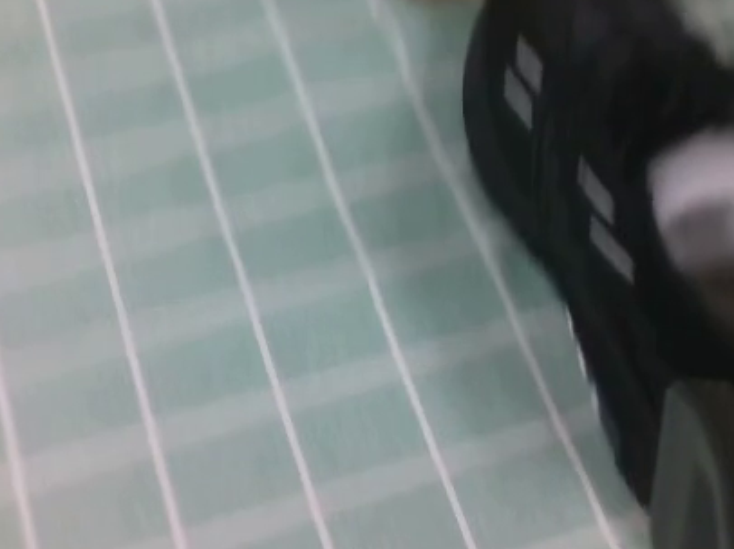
[request] Depth reading at point (188, 414)?
(A) 65.7 cm
(B) 39.6 cm
[reply] B
[request] Note to self: check how much farther point (254, 316) is from the camera than point (718, 324).
(A) 16.4 cm
(B) 34.9 cm
(C) 74.2 cm
(D) 7.7 cm
[reply] D
[request] Straight-line distance, point (254, 316) to point (282, 302)?
[reply] 1.3 cm.
[request] Guess how far point (282, 302) is from the lens.
(A) 17.7 cm
(B) 41.8 cm
(C) 27.2 cm
(D) 64.3 cm
[reply] B
[request] Looking from the camera, how much further away is point (120, 69) than point (696, 531)?
(A) 118.8 cm
(B) 67.4 cm
(C) 38.3 cm
(D) 21.7 cm
[reply] C
[request] How far from the camera would you say point (266, 132) is?
(A) 45.1 cm
(B) 86.3 cm
[reply] A
[request] distance from point (266, 132) to point (120, 69)?
(A) 7.0 cm
(B) 4.1 cm
[reply] A
